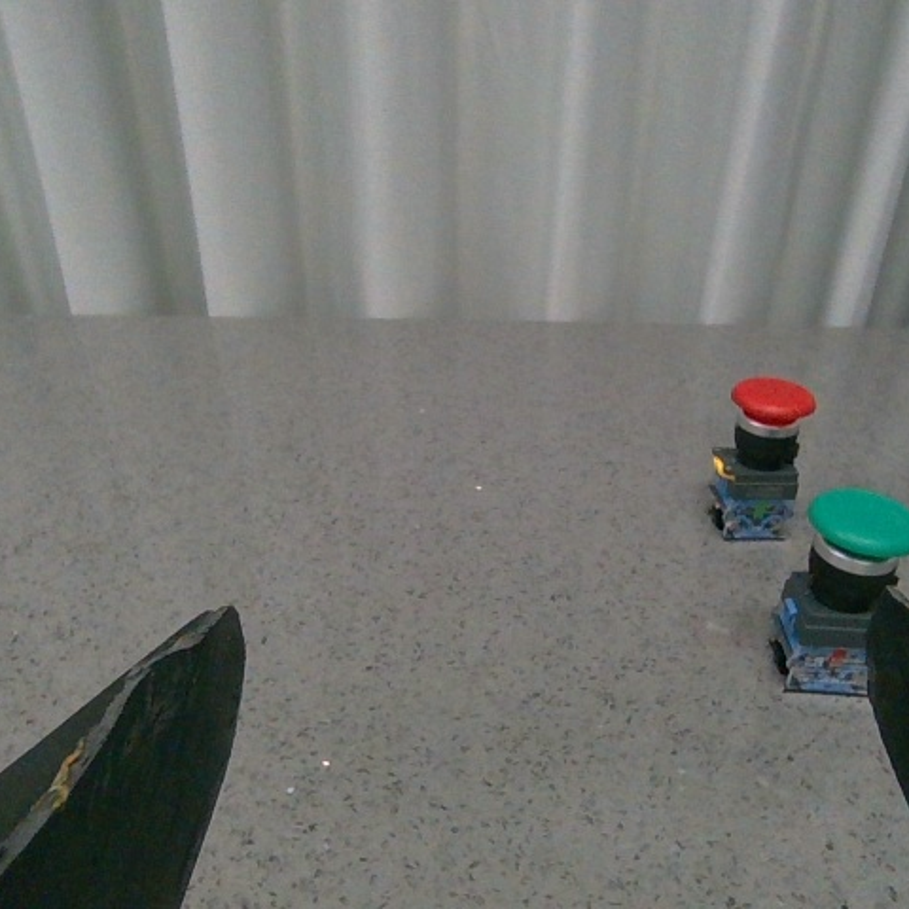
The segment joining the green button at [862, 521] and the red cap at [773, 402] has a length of 9.9 cm.
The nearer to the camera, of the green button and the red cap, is the green button.
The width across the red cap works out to 3.6 cm.
